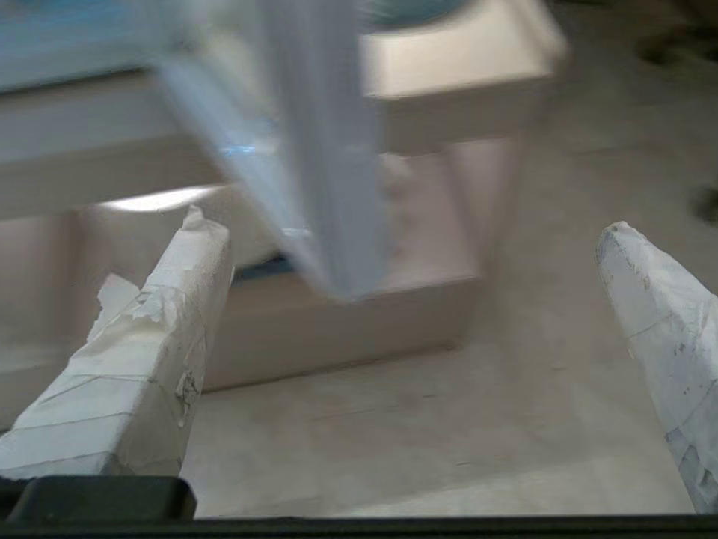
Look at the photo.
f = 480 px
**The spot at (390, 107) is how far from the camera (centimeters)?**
56.9 centimeters.

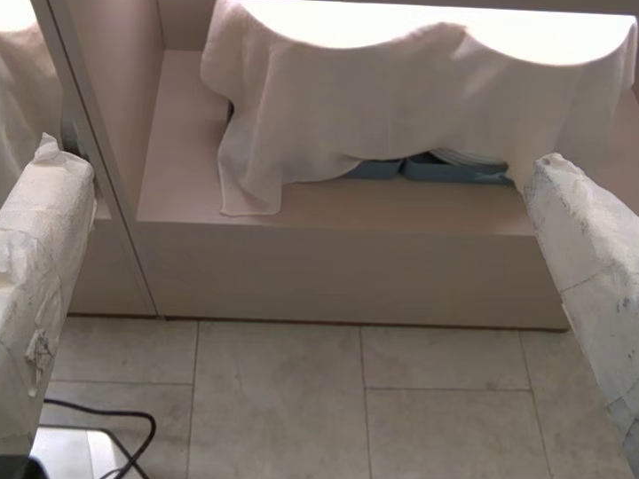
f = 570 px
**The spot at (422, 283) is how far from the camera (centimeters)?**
102.6 centimeters.

